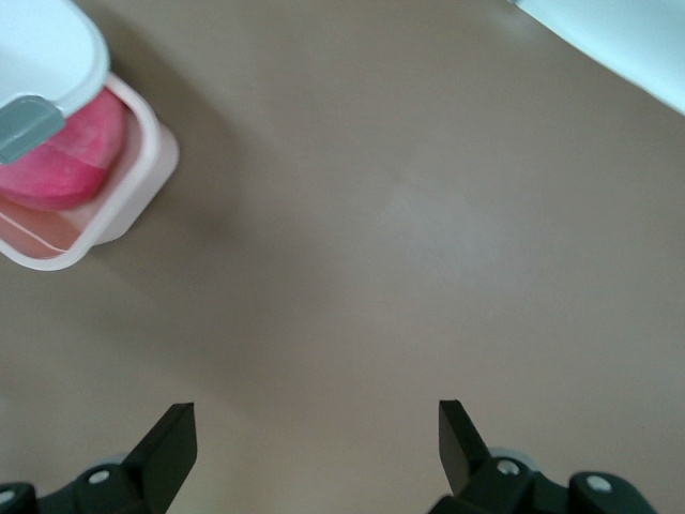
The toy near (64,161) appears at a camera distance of 49.4 centimetres.
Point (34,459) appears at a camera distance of 64.5 centimetres.
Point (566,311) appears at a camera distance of 60.4 centimetres.
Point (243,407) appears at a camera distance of 62.9 centimetres.
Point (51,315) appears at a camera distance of 61.9 centimetres.
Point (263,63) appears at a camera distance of 57.4 centimetres.
